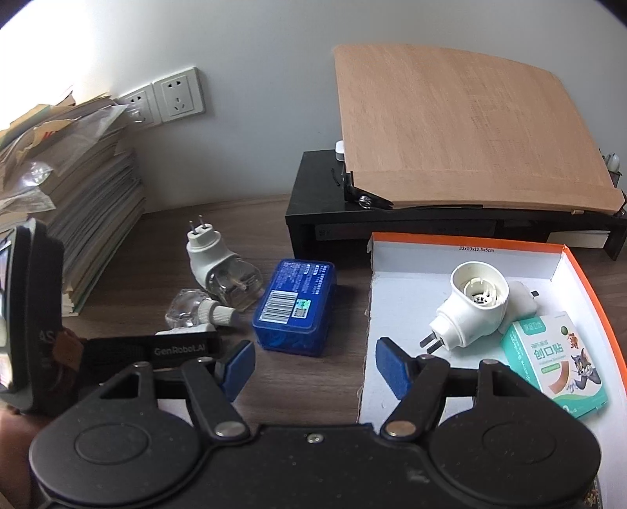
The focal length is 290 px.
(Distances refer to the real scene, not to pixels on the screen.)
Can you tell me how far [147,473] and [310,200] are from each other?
11.07 inches

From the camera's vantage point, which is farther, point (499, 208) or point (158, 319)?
point (158, 319)

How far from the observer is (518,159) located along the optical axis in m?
0.255

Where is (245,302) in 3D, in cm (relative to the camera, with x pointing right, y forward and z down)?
(-7.2, 29.7, 2.8)

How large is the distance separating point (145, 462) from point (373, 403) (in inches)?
7.61

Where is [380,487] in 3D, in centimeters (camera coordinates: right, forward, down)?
(1.2, 4.1, 3.8)

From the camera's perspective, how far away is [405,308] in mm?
270

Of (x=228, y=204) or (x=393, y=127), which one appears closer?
(x=393, y=127)

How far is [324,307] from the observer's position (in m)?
0.251

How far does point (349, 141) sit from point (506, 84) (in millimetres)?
268

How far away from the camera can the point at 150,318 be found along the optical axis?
0.303 metres

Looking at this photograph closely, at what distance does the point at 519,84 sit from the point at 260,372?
0.502 m

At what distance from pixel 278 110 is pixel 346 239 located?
0.782ft

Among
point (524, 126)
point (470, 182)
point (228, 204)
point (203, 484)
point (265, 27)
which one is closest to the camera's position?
point (203, 484)

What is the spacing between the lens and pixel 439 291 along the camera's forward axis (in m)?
0.278

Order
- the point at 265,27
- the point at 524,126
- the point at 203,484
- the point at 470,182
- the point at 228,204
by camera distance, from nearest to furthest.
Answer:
the point at 203,484 → the point at 470,182 → the point at 524,126 → the point at 265,27 → the point at 228,204

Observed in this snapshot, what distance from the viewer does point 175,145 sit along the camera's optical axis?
446 millimetres

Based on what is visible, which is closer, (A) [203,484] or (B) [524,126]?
(A) [203,484]

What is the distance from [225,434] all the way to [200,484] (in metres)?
0.014

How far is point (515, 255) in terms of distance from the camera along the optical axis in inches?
10.14

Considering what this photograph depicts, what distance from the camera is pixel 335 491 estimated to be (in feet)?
0.134

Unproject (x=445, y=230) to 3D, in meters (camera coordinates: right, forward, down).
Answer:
(0.138, 0.283, -0.047)

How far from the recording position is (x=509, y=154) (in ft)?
0.844
